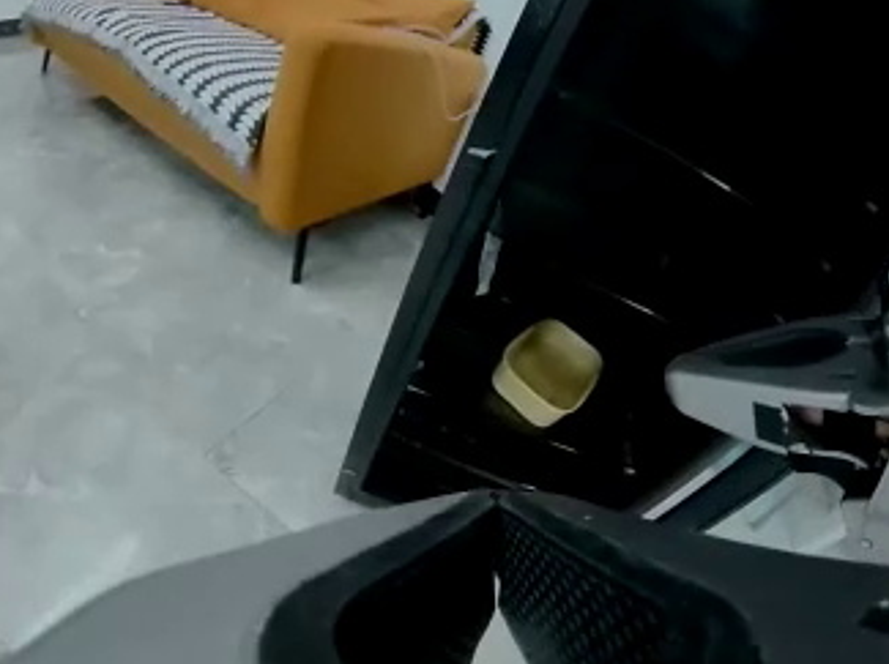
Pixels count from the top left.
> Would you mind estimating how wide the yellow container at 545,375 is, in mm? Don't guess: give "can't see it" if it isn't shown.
120 mm
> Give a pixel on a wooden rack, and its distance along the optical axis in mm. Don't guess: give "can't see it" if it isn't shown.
can't see it
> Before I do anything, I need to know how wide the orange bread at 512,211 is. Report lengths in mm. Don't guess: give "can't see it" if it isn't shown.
can't see it
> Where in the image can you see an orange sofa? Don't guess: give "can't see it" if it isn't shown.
340,116
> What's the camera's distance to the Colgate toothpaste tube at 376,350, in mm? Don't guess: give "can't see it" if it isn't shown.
can't see it
